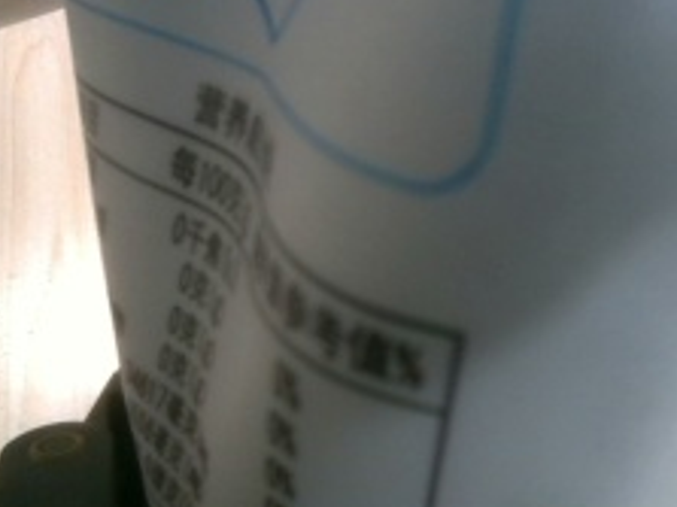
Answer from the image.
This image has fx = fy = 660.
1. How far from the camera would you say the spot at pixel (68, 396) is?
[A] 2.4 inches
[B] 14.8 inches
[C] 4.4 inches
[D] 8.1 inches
[D]
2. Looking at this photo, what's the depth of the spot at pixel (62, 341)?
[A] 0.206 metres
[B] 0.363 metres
[A]
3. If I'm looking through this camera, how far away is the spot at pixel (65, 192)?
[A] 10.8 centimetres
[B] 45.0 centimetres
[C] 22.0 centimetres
[C]
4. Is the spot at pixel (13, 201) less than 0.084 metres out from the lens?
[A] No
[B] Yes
[A]
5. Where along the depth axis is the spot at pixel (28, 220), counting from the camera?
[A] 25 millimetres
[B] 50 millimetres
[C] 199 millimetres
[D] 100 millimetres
[C]
